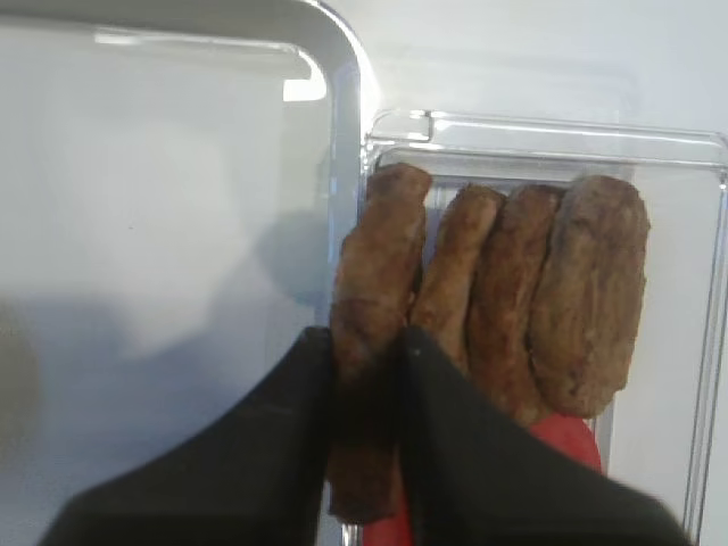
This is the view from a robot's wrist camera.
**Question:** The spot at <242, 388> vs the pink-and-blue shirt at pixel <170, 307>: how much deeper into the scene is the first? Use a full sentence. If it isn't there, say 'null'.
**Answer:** null

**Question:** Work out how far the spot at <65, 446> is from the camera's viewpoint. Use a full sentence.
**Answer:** As far as I can tell, the spot at <65, 446> is 210 mm from the camera.

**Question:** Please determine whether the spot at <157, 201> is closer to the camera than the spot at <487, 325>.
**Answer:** nope

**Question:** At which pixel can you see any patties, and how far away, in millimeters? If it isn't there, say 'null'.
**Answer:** <502, 289>, 165 mm

